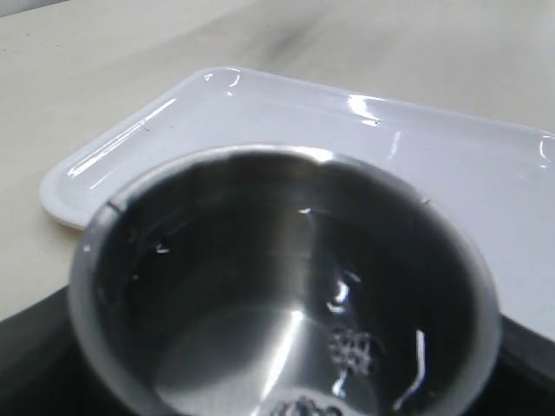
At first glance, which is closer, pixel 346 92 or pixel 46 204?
pixel 46 204

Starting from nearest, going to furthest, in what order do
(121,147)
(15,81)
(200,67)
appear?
(121,147), (15,81), (200,67)

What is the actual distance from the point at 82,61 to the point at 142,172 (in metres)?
0.173

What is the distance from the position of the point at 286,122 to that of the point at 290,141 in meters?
0.024

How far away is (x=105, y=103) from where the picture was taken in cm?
28.5

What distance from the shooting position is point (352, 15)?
0.517m

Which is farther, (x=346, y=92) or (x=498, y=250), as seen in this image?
(x=346, y=92)

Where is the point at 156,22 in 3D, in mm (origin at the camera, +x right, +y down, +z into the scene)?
(-121, -169, 436)

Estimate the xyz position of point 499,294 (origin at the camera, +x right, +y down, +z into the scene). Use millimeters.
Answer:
(90, 42, 173)

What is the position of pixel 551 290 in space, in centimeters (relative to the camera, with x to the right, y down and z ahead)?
(11.2, 4.2, 17.6)

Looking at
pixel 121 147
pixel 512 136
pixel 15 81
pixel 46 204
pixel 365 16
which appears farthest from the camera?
pixel 365 16

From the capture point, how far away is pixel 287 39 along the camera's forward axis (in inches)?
16.65

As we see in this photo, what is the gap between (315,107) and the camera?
0.298 metres

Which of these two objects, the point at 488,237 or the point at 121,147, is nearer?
the point at 488,237

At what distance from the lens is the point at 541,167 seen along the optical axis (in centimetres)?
25.3

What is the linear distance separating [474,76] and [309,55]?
0.478 ft

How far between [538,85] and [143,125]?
32.8cm

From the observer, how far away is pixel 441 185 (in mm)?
232

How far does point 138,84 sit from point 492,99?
272 millimetres

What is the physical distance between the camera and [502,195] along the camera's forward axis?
0.229m

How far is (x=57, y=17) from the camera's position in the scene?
1.392 ft

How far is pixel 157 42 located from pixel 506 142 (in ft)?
0.980

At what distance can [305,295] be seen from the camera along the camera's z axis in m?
0.111
